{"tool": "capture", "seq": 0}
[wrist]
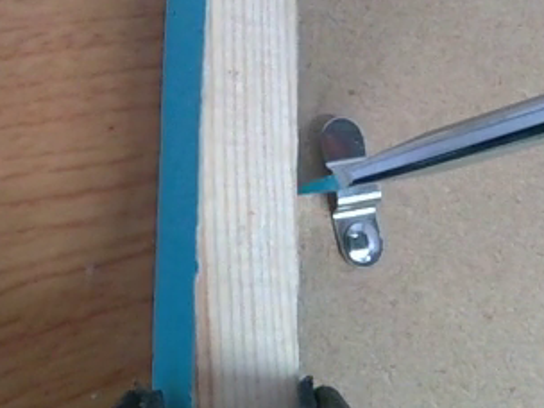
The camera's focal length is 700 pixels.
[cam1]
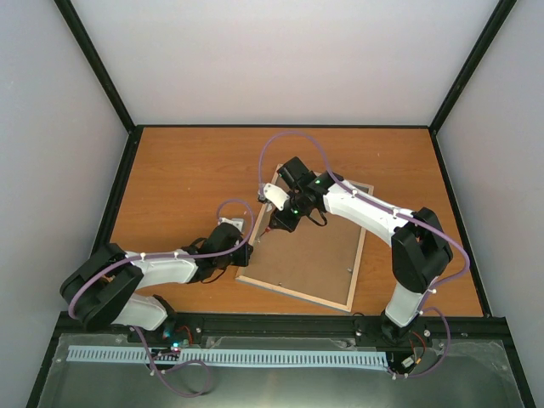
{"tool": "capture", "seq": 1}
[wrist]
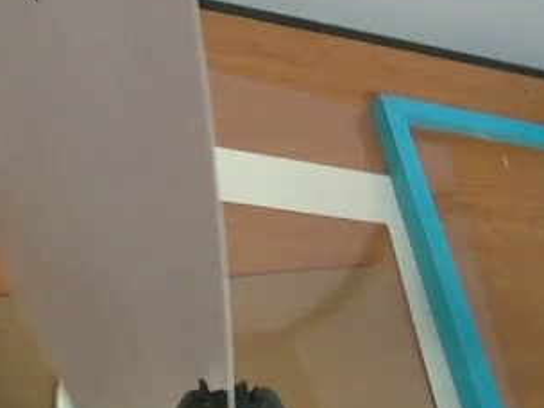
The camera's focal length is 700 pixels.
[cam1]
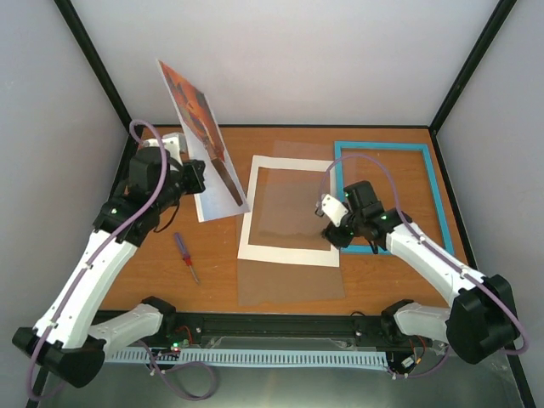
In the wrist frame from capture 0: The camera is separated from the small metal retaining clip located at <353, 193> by 11 cm.
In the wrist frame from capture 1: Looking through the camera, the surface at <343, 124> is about 63 cm away.
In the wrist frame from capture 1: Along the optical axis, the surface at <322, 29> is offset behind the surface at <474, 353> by 17 cm.
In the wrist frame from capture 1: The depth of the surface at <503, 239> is 66 cm.
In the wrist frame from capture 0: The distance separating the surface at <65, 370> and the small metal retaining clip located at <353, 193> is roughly 5 cm.
